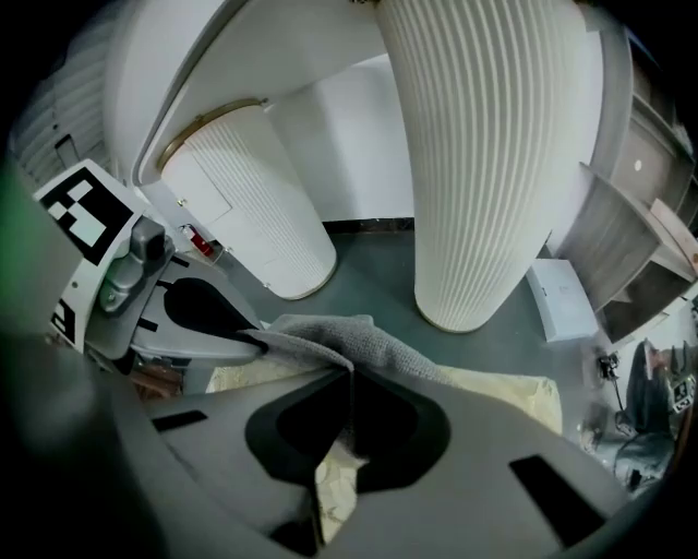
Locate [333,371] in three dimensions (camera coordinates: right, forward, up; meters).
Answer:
(-0.011, 0.097, -0.057)

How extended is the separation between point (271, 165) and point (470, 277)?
61.1cm

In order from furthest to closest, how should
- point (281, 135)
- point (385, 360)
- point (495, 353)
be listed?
point (281, 135) > point (495, 353) > point (385, 360)

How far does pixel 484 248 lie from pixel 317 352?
0.29 meters

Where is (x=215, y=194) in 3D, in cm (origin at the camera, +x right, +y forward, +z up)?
(-37.4, 34.9, 24.3)

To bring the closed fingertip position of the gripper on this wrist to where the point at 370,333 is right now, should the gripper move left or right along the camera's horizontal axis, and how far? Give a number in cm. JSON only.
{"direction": "right", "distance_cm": 2.2}

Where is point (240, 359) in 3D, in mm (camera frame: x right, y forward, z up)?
(-89, 112, -63)

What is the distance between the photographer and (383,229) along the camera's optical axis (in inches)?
34.30

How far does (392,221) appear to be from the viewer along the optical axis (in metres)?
0.81

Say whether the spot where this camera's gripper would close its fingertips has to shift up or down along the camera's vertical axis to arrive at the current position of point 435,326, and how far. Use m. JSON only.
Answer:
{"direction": "down", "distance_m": 0.099}

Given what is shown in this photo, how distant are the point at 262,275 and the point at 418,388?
70.3 centimetres

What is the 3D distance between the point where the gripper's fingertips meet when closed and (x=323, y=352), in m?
0.02

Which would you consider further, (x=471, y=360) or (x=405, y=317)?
(x=405, y=317)

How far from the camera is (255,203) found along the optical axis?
42.5 cm

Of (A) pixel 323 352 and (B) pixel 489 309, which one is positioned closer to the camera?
(A) pixel 323 352

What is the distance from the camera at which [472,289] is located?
0.31 m

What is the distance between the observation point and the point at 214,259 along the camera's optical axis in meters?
1.52

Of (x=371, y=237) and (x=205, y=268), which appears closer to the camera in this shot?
(x=205, y=268)

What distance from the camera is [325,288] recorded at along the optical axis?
30.40 inches

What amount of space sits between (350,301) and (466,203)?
559 mm

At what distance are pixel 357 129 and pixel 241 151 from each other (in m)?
0.42

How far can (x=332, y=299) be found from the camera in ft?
2.38

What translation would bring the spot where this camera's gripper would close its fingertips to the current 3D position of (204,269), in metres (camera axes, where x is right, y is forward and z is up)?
(-0.126, 0.014, 0.065)

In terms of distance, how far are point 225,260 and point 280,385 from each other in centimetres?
179.9

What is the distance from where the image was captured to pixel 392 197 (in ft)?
2.27

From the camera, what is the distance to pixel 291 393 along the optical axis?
0.215 feet

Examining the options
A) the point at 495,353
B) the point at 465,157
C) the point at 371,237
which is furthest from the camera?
the point at 371,237
